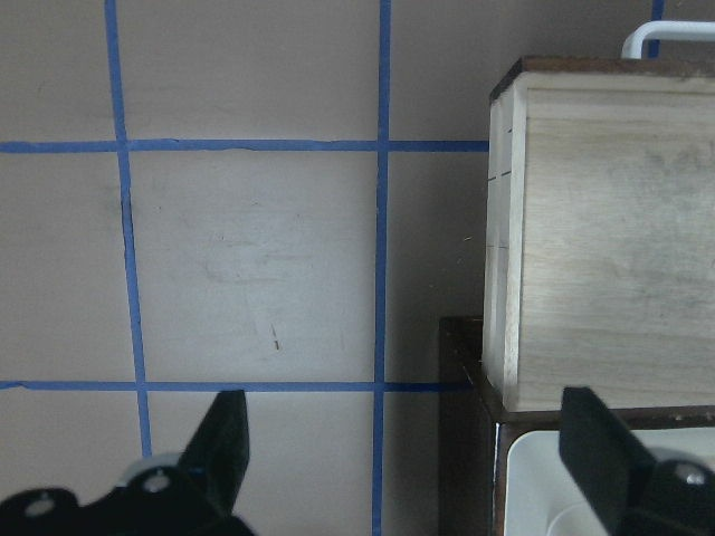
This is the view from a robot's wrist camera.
With 330 millimeters more along my pointing direction, would I still be short of the white bar handle? (Y/N)
N
How far to the left or right of where the gripper is pointing is the white bar handle?
184 millimeters right
